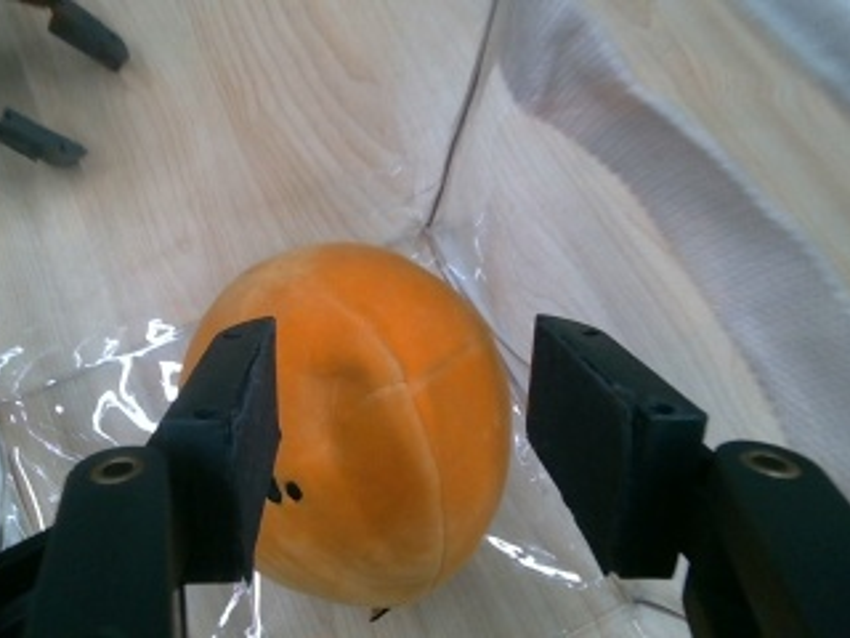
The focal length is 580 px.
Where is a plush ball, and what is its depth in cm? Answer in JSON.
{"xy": [391, 384], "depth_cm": 14.8}
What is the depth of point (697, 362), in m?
0.28
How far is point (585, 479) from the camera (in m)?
0.09
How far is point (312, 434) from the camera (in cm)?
15.3
